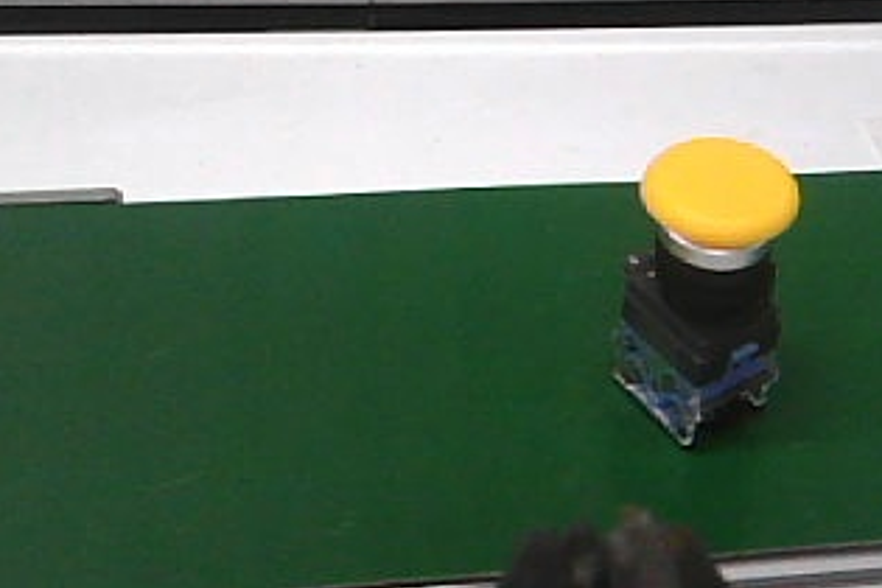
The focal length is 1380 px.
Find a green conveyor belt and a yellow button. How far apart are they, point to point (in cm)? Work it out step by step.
Green conveyor belt: pixel (144, 407), depth: about 36.3 cm
Yellow button: pixel (718, 191), depth: about 33.3 cm
Difference across the image: about 15.8 cm
Depth difference = 36.3 - 33.3 = 3.0 cm
Total distance = sqrt(difference across the image^2 + depth difference^2) = sqrt(15.8^2 + 3.0^2) = 16.1 cm
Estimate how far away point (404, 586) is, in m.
0.330
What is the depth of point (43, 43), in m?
0.596
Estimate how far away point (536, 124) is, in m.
0.586
